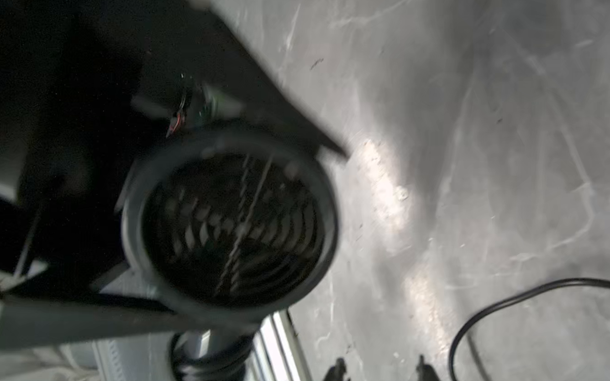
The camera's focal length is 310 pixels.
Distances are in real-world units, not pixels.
distance from point [435, 39] to point [560, 86]: 9.9 centimeters
point [435, 39] or point [535, 86] farther away: Point [435, 39]
how much farther point [359, 159] is than point [475, 263]: 6.7 centimeters
depth of point [560, 86]: 18.0 centimeters
